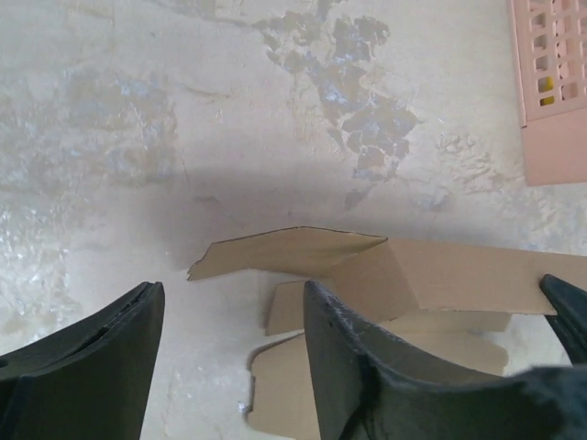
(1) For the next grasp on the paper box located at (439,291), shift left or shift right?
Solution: For the paper box located at (439,291), it's right.
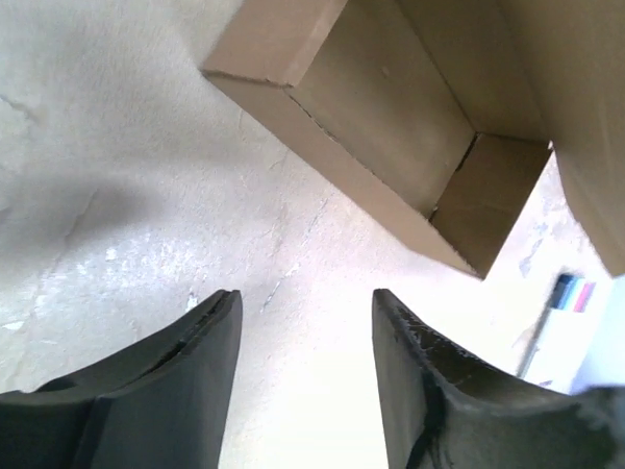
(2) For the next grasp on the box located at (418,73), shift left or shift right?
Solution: For the box located at (418,73), it's right.
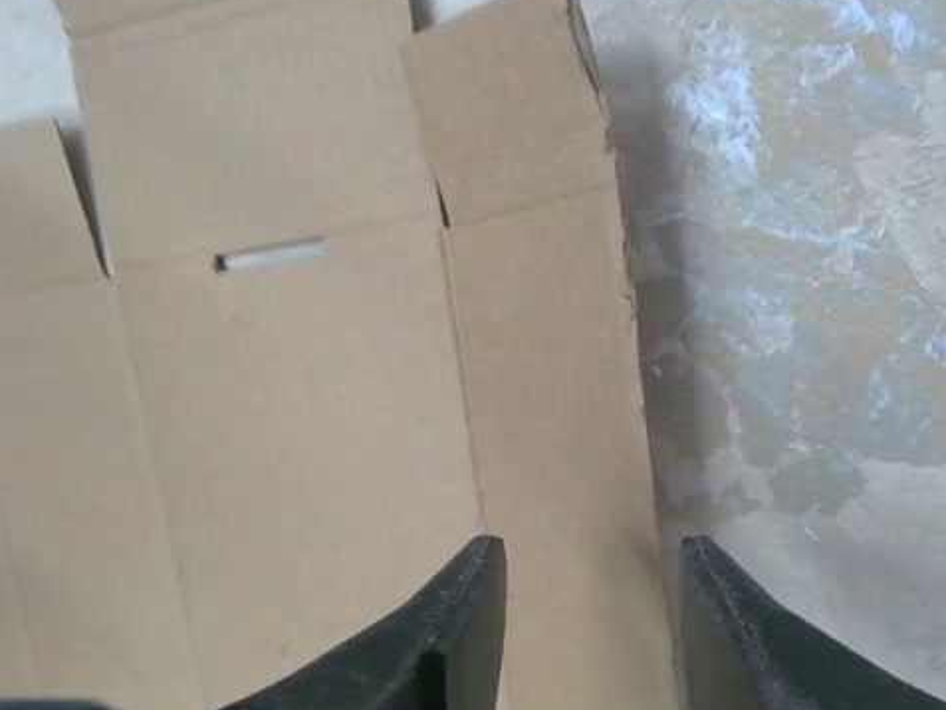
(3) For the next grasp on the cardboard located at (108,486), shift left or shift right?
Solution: For the cardboard located at (108,486), it's left.
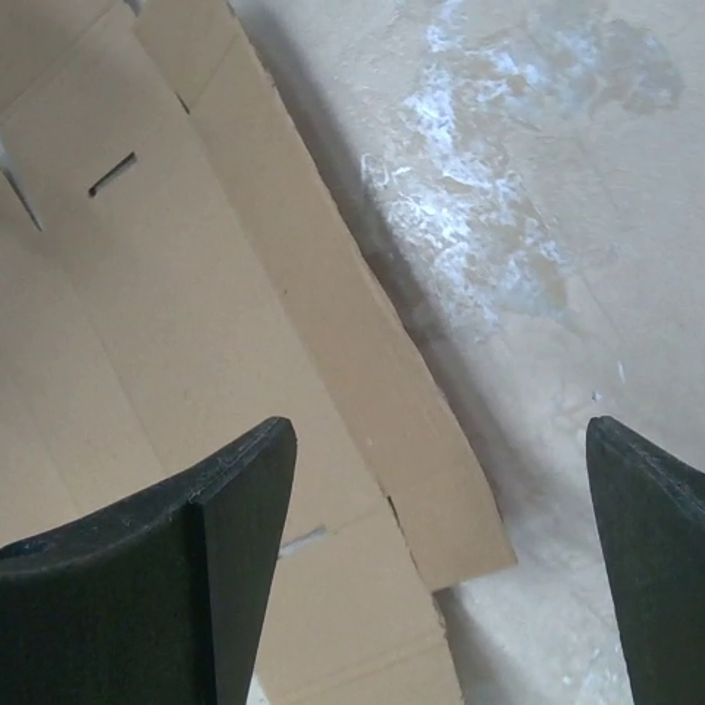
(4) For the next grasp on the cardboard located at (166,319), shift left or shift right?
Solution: For the cardboard located at (166,319), it's left.
